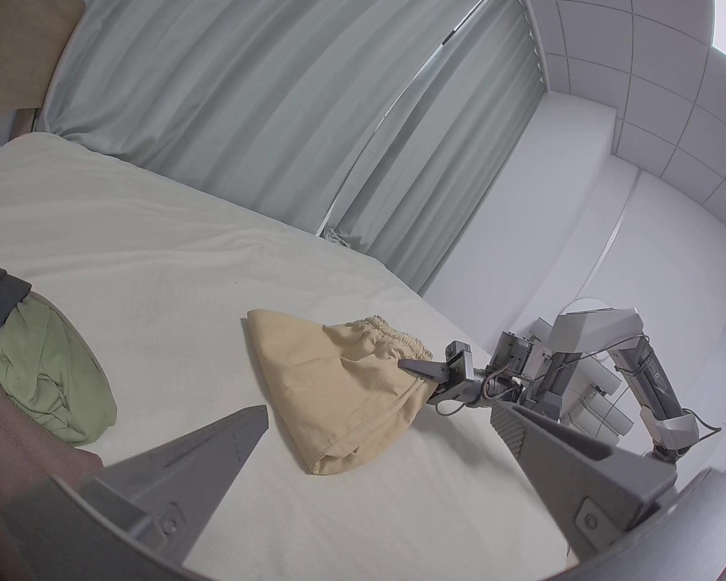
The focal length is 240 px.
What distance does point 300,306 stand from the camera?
504mm

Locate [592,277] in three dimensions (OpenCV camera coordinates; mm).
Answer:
(2363, -128, 1847)

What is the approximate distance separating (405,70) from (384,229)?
40.30 inches

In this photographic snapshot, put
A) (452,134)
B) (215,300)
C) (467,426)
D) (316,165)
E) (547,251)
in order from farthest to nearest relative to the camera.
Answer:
(547,251), (452,134), (316,165), (467,426), (215,300)

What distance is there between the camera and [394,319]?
2.506 feet

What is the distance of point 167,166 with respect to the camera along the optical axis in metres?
0.731

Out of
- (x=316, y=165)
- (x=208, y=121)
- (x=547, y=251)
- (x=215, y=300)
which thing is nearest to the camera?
(x=215, y=300)

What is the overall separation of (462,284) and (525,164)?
1.351 m

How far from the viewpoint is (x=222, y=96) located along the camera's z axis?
0.701 m

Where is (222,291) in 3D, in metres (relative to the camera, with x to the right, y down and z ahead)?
(-0.243, 0.003, 0.384)

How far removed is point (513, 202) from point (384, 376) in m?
2.318

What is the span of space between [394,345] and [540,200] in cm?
233.4

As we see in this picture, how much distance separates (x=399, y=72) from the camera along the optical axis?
38.76 inches

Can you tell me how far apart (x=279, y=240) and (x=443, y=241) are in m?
1.602

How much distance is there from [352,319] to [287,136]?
89.5 cm

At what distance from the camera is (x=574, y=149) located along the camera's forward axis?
156.2cm

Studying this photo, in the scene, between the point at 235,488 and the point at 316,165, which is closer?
the point at 235,488

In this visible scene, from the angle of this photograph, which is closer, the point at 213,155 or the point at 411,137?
the point at 213,155

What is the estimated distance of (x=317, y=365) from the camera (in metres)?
0.307

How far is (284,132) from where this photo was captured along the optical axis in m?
0.924

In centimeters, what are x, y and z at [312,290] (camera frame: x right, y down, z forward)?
(-13.0, -0.1, 61.6)

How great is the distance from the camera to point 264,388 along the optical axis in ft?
0.888

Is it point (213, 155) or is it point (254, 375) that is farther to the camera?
point (213, 155)
